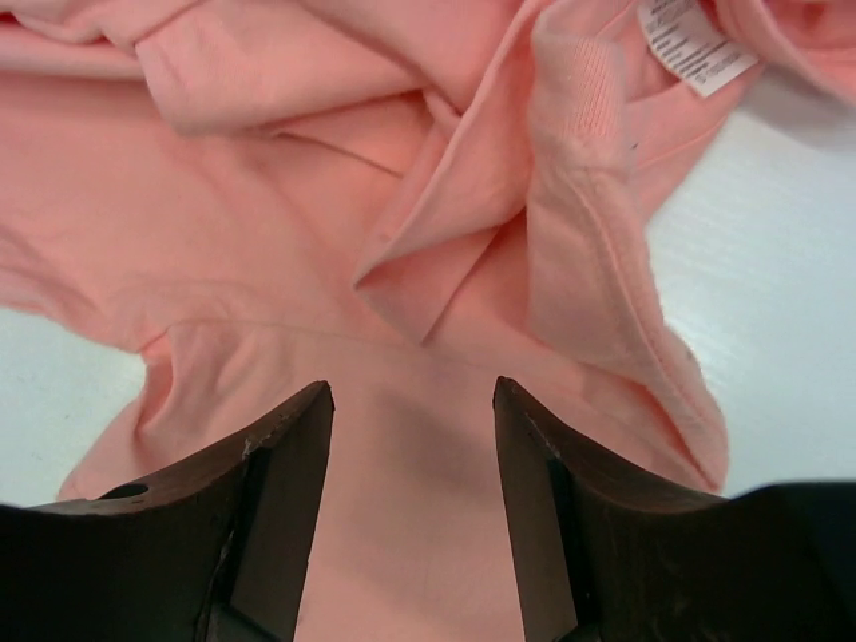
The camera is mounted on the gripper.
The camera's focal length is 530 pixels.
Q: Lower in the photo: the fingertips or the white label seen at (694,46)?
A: The fingertips
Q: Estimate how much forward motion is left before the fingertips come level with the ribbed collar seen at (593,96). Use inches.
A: Around 1.2 in
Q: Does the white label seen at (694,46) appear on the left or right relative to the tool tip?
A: Right
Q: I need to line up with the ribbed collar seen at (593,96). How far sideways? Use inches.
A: 1.6 in right
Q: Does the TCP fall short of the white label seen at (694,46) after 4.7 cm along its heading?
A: Yes
